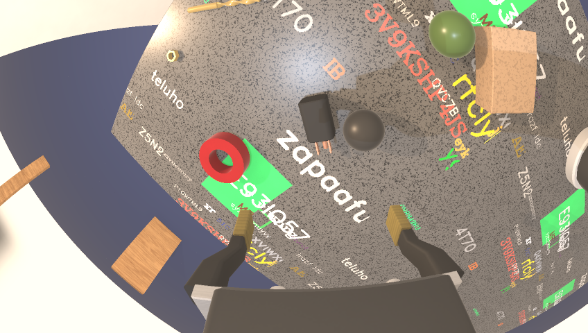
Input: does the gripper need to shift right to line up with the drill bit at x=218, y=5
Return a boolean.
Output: false
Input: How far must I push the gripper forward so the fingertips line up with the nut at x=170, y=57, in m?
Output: approx. 0.178m
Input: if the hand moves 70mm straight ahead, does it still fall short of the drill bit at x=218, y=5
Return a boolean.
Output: true
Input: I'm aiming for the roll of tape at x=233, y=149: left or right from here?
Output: left
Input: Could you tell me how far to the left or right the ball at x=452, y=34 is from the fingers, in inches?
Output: right by 4.2in
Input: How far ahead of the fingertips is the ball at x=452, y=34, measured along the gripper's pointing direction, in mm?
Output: approx. 82mm
